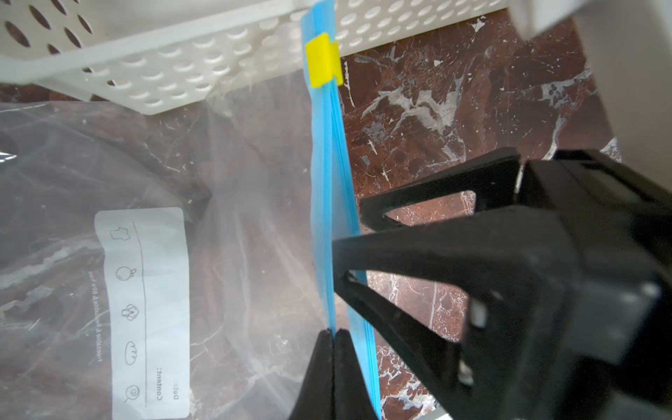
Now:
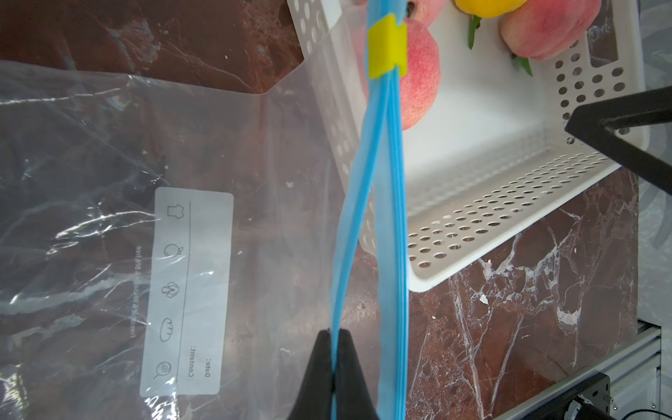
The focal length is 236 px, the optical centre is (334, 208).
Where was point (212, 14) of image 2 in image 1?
out of view
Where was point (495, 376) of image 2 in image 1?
hidden
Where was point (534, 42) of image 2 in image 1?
out of view
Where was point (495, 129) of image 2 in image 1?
out of view
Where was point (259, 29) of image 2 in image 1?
out of view
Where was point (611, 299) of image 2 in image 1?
out of view
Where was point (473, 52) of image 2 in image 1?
out of view
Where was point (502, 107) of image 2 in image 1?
out of view
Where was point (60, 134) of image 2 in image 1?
out of view
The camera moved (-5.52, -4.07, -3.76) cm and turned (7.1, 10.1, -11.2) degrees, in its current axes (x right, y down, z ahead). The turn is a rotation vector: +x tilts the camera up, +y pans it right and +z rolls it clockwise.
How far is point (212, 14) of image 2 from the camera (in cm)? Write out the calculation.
Same point in image 1: out of view, so can't triangulate
Estimated depth ≈ 17.4 cm
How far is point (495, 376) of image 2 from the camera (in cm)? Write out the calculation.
Same point in image 1: hidden, so can't triangulate
Estimated depth ≈ 29.7 cm
